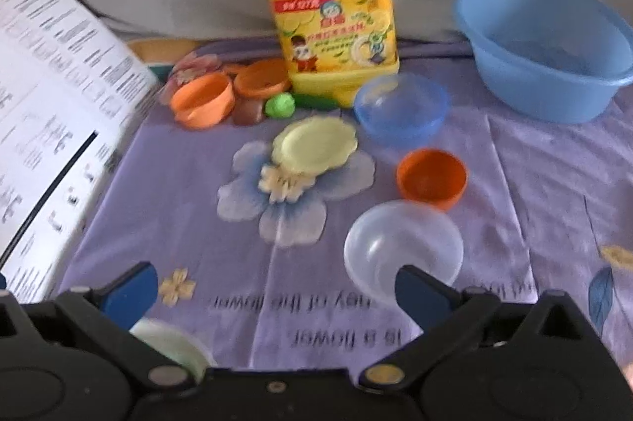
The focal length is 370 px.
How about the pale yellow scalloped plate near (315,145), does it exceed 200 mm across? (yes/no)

No.

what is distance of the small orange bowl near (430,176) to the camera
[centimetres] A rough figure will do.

33

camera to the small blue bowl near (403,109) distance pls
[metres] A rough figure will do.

0.42

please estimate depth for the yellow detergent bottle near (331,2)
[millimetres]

390

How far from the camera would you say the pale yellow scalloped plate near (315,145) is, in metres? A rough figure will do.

0.43

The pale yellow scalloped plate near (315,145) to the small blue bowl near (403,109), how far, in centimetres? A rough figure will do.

12

